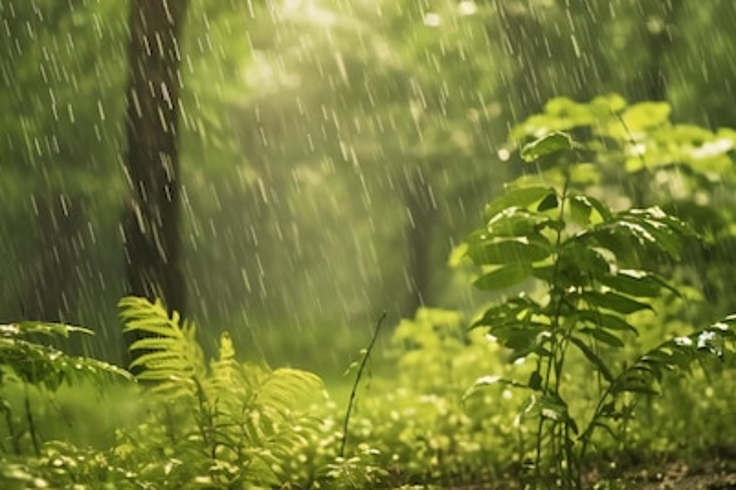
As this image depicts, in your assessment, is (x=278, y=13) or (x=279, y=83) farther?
(x=279, y=83)

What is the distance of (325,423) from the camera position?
687 centimetres

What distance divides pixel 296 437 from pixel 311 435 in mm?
1144

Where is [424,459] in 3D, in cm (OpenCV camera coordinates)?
(43, 161, 780)

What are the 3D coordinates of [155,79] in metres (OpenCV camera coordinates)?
(-2.11, -1.64, 10.46)

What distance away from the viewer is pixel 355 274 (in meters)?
44.9

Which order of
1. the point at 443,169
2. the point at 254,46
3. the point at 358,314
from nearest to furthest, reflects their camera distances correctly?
1. the point at 254,46
2. the point at 443,169
3. the point at 358,314

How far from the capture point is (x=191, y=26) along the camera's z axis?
1484 centimetres

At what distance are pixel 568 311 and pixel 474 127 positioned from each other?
1674 cm

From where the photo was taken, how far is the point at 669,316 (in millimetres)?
10400

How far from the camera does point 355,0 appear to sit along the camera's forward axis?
19.1 m

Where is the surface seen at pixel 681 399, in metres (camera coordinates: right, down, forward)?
(2.37, 1.17, 7.86)

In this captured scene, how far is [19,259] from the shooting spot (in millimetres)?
27529

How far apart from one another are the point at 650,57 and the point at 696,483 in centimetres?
1171

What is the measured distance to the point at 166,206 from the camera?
34.2 feet

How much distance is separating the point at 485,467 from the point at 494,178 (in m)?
18.1

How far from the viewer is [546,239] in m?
5.99

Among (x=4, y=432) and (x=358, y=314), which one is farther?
(x=358, y=314)

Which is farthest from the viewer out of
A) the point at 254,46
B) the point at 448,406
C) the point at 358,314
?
the point at 358,314

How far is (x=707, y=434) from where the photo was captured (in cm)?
762

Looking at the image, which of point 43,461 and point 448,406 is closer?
point 43,461

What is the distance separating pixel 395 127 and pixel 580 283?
1804cm

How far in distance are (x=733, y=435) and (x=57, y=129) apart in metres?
12.1
